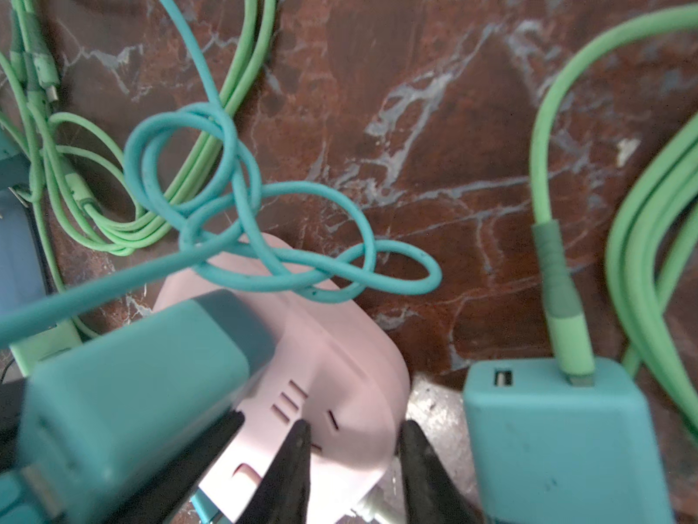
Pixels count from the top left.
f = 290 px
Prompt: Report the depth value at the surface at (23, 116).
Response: 15.9 cm.

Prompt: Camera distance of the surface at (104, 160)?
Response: 15.5 cm.

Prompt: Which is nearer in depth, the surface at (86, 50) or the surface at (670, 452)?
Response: The surface at (670, 452).

